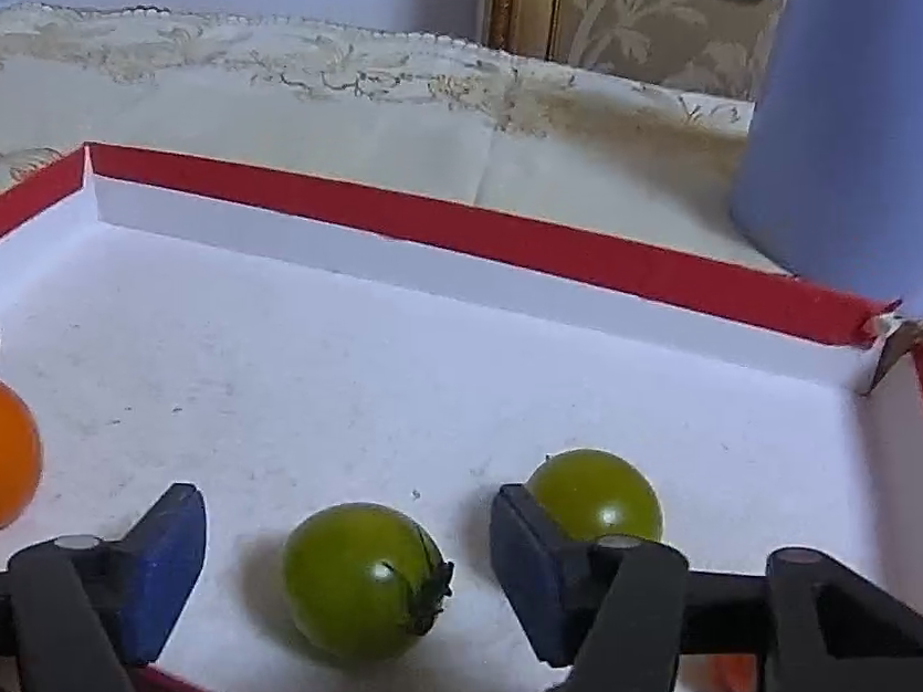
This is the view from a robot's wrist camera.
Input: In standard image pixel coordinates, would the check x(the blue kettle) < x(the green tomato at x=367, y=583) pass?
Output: no
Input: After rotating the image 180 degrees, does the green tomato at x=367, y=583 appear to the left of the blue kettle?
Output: no
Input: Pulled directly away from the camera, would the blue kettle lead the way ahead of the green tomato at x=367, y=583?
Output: yes
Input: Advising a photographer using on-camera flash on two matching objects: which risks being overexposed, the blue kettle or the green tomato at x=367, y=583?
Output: the green tomato
